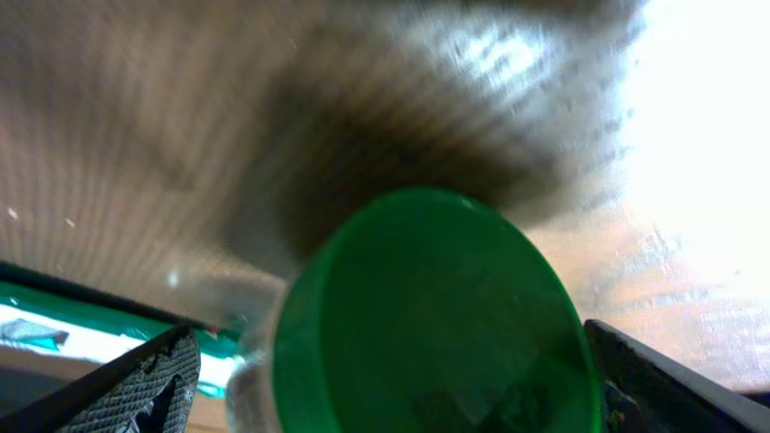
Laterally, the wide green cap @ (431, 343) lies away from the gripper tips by 1.0 centimeters to the right.
